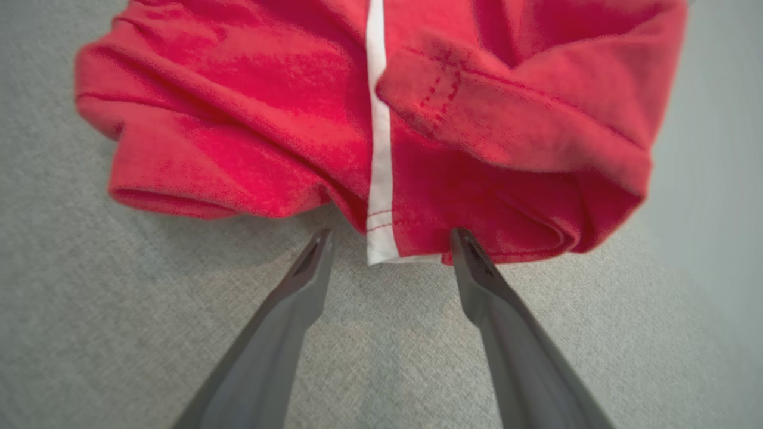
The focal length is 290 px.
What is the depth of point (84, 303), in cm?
9.9
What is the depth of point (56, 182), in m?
0.111
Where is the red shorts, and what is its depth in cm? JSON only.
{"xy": [238, 137], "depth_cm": 9.6}
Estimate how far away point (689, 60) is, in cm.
44.8
